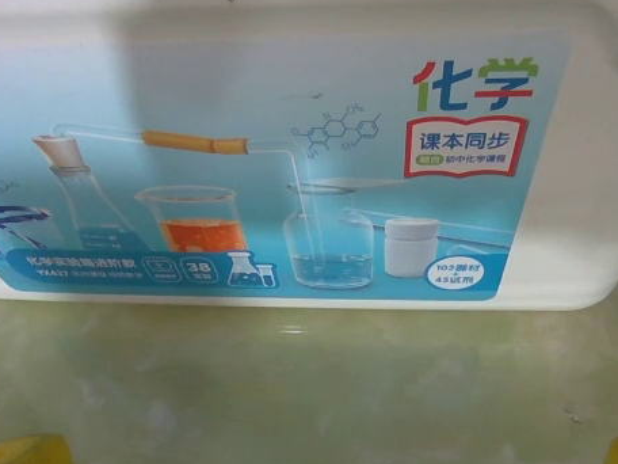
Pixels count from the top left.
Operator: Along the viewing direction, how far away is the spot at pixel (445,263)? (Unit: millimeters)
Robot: 171 mm
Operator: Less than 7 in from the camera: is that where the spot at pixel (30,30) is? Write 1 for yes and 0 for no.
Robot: 1
